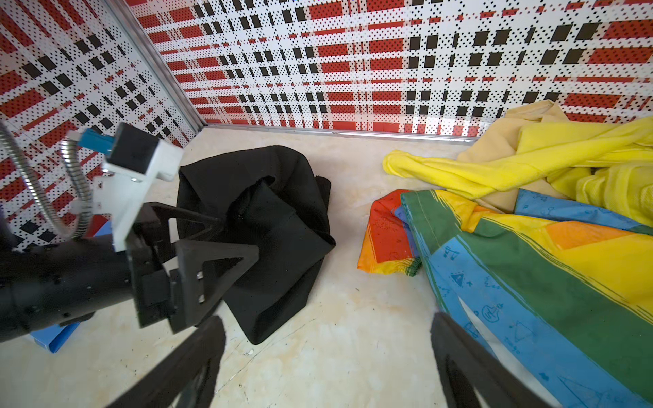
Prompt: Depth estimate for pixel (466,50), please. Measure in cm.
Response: 41.6 centimetres

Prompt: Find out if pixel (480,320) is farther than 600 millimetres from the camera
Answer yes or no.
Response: no

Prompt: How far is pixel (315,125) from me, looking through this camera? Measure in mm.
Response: 668 millimetres

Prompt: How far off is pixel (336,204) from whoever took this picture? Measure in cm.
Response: 44.9 centimetres

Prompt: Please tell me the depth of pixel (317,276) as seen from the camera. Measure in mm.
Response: 366 millimetres

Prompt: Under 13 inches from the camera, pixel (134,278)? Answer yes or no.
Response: yes

